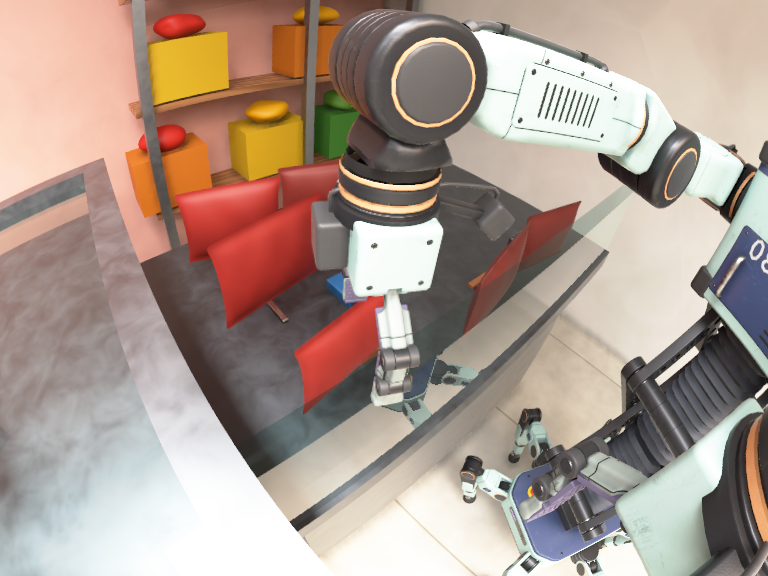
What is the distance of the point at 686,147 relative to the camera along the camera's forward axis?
0.883 ft

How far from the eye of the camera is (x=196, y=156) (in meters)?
1.503

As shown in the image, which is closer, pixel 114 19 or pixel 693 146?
pixel 693 146

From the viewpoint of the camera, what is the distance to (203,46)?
1217 mm

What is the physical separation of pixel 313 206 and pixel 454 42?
0.134 metres

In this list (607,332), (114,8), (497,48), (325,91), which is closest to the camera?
(497,48)

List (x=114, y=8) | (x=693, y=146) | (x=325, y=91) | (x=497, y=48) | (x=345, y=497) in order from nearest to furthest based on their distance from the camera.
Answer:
(x=497, y=48)
(x=693, y=146)
(x=345, y=497)
(x=114, y=8)
(x=325, y=91)

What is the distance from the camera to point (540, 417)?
1.207 metres

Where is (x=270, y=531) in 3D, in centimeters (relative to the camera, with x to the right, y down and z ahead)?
(-8.8, 18.8, 24.2)

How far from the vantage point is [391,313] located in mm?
244

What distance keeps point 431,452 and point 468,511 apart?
1.170 feet

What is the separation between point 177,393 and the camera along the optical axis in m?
0.321

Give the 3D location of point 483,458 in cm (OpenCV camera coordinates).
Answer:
(38.7, 66.3, 133.6)

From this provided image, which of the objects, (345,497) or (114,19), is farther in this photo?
(114,19)

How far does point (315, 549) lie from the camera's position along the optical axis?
2.877ft

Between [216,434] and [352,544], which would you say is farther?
[352,544]

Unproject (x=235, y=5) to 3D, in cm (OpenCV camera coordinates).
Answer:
(-73.9, -140.6, 141.6)

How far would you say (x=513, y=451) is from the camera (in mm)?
1304

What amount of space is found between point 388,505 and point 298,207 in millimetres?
1050

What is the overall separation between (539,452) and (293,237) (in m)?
1.019

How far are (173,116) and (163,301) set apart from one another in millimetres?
1327

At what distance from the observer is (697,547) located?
0.067m

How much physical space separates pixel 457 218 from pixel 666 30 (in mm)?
1249
